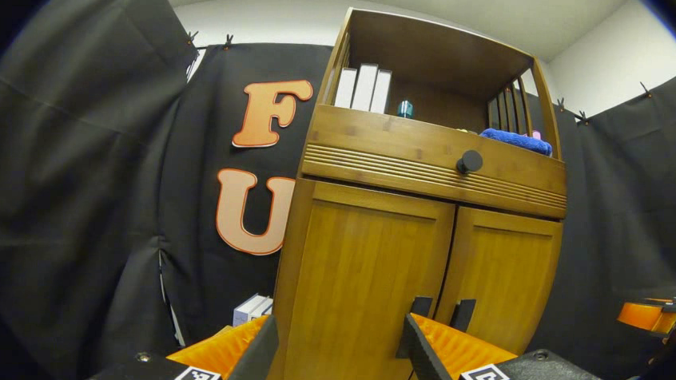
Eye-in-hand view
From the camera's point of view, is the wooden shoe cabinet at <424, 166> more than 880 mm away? No
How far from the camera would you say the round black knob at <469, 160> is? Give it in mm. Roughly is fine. 377
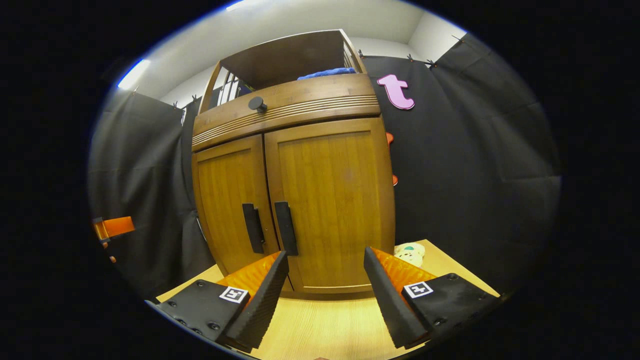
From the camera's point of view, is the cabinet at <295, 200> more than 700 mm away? No
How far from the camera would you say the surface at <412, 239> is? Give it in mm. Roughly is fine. 783
